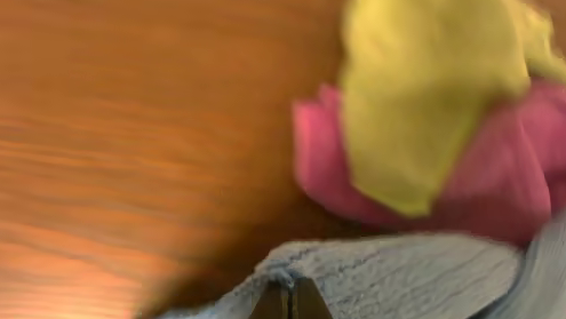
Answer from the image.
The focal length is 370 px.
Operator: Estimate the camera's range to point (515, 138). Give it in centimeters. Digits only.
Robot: 25.1
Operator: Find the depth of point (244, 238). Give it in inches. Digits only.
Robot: 10.7
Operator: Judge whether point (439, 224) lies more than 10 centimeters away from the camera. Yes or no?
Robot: yes
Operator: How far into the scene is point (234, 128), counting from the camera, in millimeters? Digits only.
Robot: 284
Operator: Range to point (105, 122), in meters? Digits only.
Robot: 0.275
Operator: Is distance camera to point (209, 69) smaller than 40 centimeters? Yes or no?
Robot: yes
